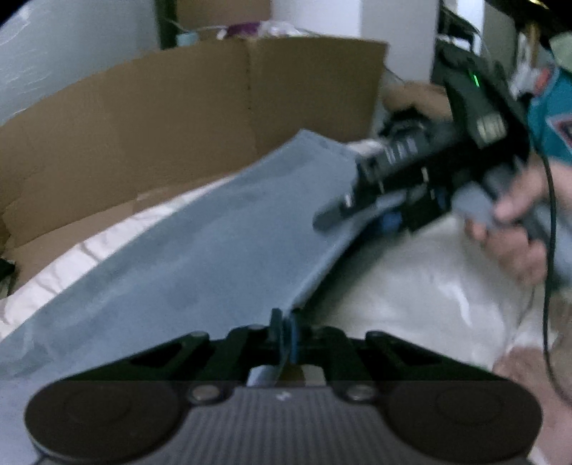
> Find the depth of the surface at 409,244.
From the viewpoint of this photo, the surface at 409,244 is 26.9 cm away.
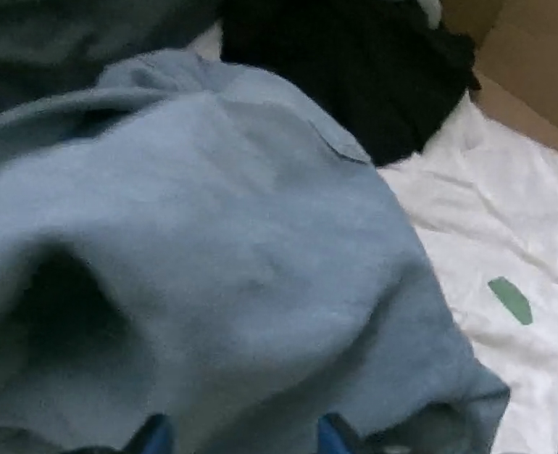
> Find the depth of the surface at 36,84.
From the viewpoint of this photo, the surface at 36,84 is 38.0 cm away.
